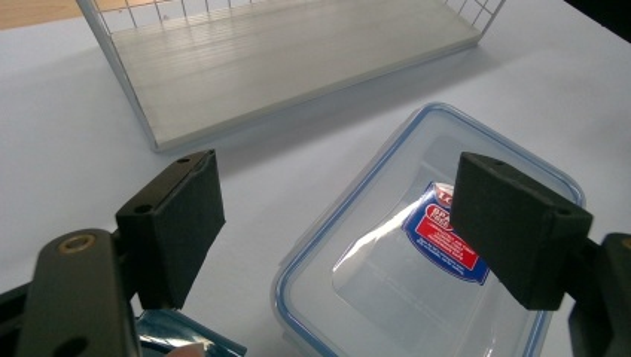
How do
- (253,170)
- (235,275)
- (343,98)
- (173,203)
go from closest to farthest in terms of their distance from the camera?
(173,203), (235,275), (253,170), (343,98)

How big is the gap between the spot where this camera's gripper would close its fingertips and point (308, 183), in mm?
164

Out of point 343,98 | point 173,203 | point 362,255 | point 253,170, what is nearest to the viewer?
point 173,203

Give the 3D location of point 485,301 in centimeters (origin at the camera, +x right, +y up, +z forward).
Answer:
(9.0, -6.5, 16.9)

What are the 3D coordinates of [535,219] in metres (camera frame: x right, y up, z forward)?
(0.053, -0.010, 0.077)

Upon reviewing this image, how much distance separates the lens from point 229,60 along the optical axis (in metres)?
0.316

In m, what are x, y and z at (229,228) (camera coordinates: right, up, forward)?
(-0.064, -0.037, 0.242)

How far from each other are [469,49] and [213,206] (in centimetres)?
41.1

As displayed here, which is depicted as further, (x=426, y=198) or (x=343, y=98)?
(x=343, y=98)

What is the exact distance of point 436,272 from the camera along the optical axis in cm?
17.1

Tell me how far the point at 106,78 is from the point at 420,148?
11.41 inches

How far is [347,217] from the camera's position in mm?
181

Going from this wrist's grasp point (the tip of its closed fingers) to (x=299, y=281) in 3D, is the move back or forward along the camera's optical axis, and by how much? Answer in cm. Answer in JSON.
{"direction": "forward", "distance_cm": 5.5}

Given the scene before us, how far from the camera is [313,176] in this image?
27.5 centimetres

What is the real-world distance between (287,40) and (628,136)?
387 millimetres

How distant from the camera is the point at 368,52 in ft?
1.145

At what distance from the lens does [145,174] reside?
25.5cm

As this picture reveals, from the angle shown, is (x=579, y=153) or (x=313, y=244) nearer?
(x=313, y=244)

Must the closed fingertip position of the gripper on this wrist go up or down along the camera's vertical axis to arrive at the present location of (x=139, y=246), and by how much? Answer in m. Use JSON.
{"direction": "down", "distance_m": 0.020}

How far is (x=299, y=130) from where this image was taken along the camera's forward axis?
29.9 cm

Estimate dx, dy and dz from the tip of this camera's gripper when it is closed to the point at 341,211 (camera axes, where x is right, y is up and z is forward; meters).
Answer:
(0.010, -0.023, 0.075)

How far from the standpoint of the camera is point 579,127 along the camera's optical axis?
0.352 m

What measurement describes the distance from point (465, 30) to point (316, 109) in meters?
0.232

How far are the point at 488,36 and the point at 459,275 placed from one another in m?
0.377

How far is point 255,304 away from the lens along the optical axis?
21.5cm

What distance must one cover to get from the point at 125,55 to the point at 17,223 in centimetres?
17.0

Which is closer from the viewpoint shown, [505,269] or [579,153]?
[505,269]
